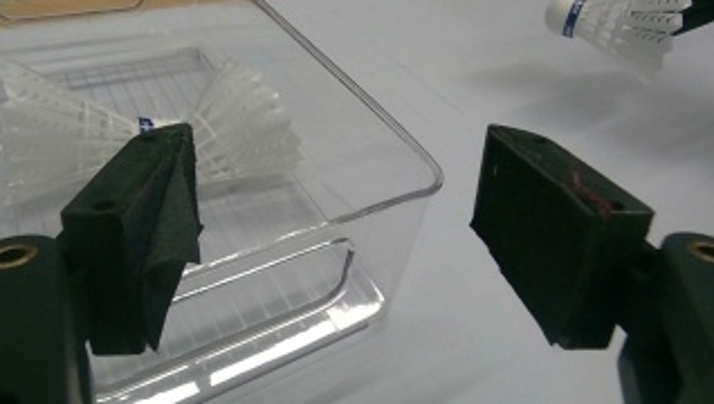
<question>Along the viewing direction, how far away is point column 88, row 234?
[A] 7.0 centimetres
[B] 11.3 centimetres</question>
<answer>A</answer>
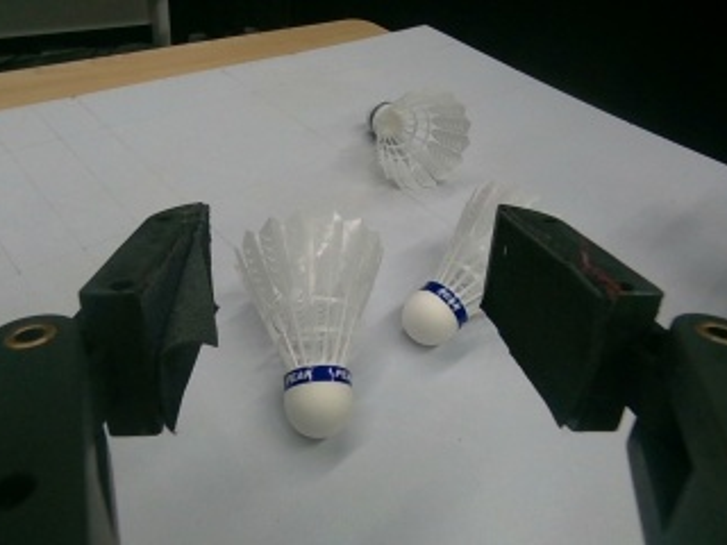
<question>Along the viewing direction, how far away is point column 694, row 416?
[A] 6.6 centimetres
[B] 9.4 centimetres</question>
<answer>A</answer>
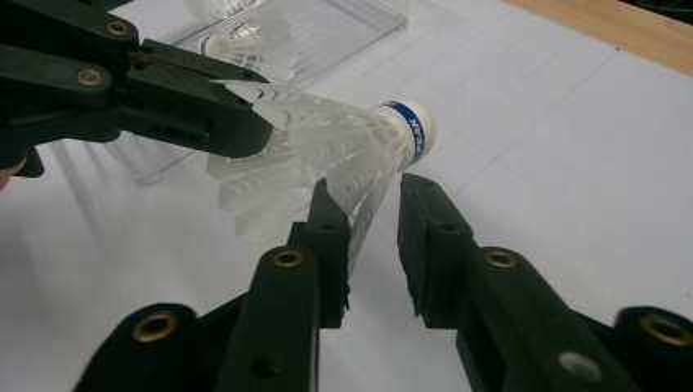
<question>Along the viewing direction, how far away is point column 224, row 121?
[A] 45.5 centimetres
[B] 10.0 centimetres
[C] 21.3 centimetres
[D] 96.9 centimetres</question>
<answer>B</answer>
